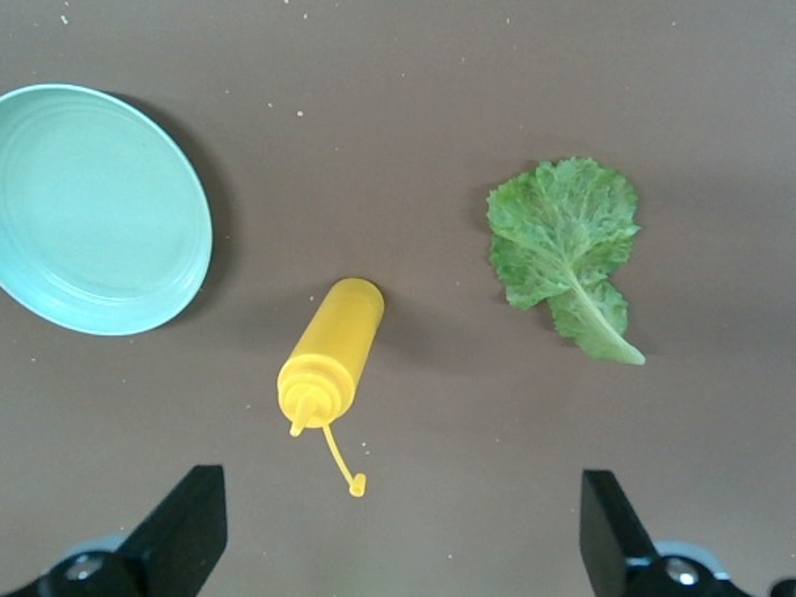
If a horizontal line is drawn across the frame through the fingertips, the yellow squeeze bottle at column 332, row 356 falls above it.
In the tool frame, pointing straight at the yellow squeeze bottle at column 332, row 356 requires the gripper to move down.
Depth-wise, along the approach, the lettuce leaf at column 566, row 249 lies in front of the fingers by 29.2 cm.
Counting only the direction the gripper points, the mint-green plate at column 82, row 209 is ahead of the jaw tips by 32.8 cm.
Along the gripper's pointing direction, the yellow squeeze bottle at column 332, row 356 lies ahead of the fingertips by 20.7 cm.
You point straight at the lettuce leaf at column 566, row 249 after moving 10.1 cm to the right and 3.6 cm up.
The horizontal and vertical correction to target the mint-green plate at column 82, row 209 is 27.8 cm to the left and 6.5 cm up.
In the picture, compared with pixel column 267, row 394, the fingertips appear lower.
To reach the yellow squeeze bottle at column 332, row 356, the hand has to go left.
